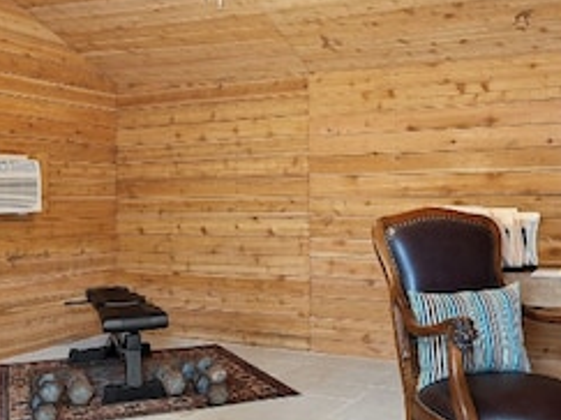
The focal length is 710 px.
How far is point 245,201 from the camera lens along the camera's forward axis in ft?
18.4

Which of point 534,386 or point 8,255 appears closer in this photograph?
point 534,386

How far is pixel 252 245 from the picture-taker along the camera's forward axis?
558 centimetres

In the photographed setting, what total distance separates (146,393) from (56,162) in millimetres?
2284

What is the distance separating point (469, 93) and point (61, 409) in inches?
126

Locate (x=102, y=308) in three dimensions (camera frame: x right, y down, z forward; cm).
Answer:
(-109, 61, 444)

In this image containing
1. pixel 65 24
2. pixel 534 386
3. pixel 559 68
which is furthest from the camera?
pixel 65 24

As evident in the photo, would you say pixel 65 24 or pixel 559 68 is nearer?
pixel 559 68

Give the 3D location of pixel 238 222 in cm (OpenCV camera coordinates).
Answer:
(-32, 10, 564)

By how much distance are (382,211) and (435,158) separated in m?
0.53

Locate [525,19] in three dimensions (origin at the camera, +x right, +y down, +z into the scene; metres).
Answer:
(1.46, -1.13, 4.17)

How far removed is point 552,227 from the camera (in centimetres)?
449

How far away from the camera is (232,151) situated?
566 centimetres

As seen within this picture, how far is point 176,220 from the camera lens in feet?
19.4

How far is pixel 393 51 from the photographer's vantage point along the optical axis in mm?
4829

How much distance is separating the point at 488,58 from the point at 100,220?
336 centimetres

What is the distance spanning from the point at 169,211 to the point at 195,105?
903 mm

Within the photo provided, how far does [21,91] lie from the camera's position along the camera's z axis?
17.2 feet

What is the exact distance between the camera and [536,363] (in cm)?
454

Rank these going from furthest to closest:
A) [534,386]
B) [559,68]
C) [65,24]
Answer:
1. [65,24]
2. [559,68]
3. [534,386]

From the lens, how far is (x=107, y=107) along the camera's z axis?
6031 millimetres

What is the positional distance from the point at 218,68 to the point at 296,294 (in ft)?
6.00
